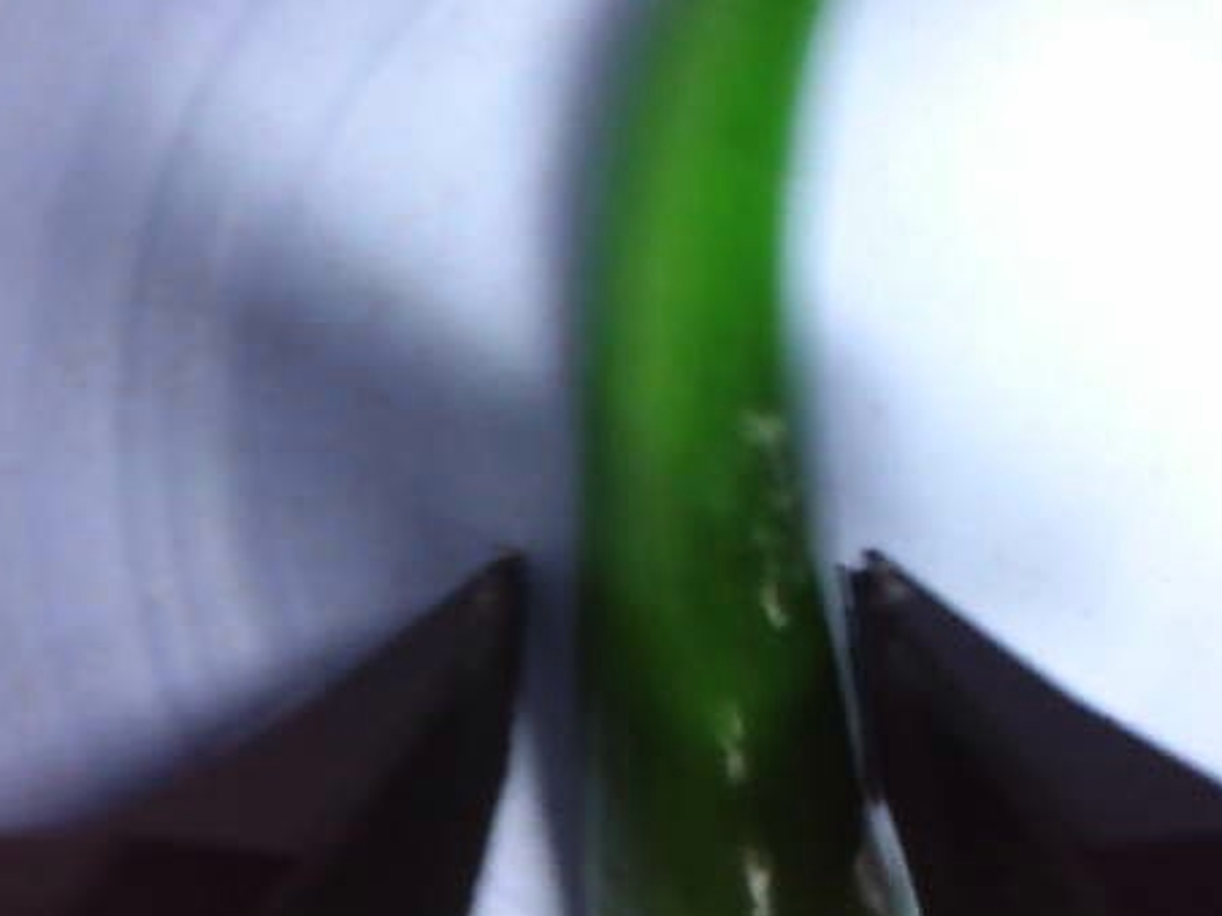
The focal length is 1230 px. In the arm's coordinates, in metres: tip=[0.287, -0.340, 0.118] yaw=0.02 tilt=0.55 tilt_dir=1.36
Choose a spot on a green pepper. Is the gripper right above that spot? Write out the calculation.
Green pepper: pixel (735, 865)
Spot straight below the gripper: (691, 594)
Gap right in the image ≈ 0.003 m
Gap up in the image ≈ -0.026 m
Image right, in the arm's axes = (cos(yaw), sin(yaw)) = (cos(0.02), sin(0.02)) = (1.000, 0.020)
Image up, in the arm's axes = (-sin(yaw), cos(yaw)) = (-0.020, 1.000)
Move = gap right × image right + gap up × image up = 0.003 × (1.000, 0.020) + (-0.026) × (-0.020, 1.000) = (0.004, -0.026) m
Goal = tip + move = (0.287, -0.340) + (0.004, -0.026) = (0.291, -0.366) m
Distance to move = √(0.004² + (-0.026)²) = 0.026 m
Lined up (within 0.02 m)? 0.026 ≥ 0.02, so no
